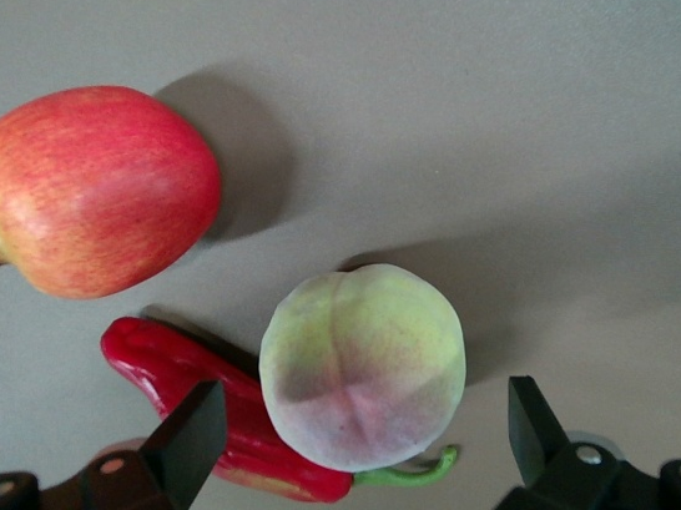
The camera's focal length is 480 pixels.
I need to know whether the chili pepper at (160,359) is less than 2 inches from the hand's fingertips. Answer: no
